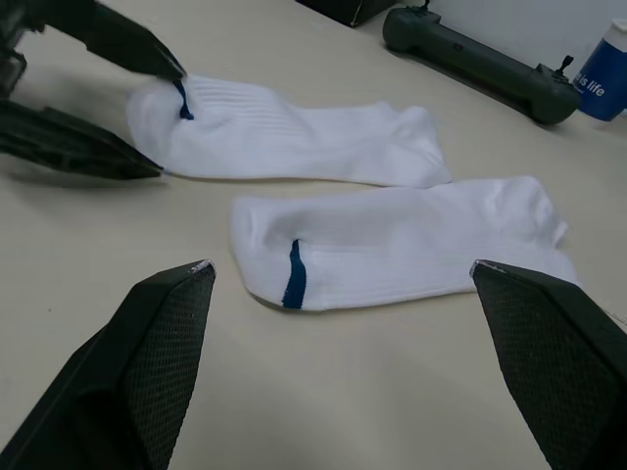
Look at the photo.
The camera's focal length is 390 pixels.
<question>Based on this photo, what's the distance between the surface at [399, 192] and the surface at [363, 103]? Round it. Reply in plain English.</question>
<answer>I get 12 cm.</answer>
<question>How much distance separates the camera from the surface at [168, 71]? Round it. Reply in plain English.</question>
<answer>The surface at [168, 71] sits about 22 cm away.</answer>
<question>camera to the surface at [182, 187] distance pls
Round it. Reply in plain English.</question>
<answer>It's roughly 20 cm from the lens.</answer>
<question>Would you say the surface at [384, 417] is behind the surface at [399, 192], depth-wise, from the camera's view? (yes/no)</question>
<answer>no</answer>
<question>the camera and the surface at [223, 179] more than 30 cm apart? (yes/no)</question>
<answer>no</answer>
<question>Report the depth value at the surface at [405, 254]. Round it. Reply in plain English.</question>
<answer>Roughly 21 cm.</answer>
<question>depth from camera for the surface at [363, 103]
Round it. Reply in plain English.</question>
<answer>I'd estimate 32 cm.</answer>
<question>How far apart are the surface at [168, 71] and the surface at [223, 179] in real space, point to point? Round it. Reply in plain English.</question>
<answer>Straight line: 7 cm.</answer>
